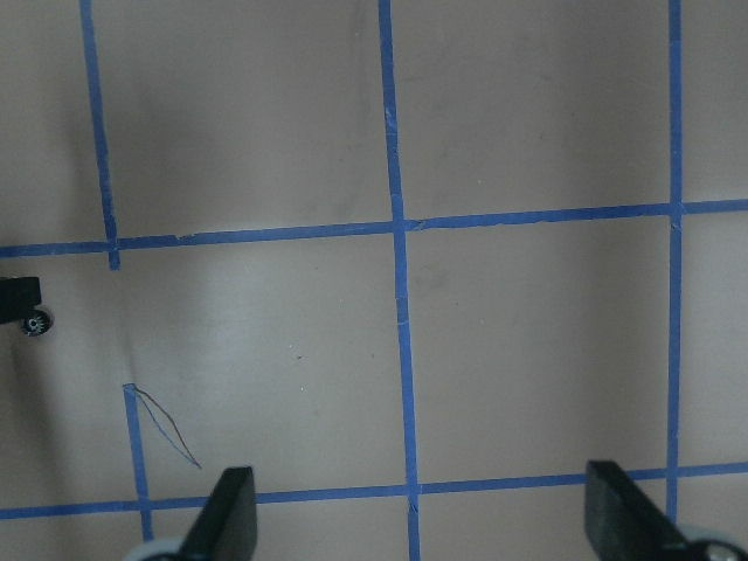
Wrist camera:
[request] Quick one: fingertip distance to the black block seen at (x=15, y=292)?
[reply] 31.8 cm.
[request] Quick one: fingertip distance to the thin pen scribble seen at (x=171, y=422)?
[reply] 38.8 cm.
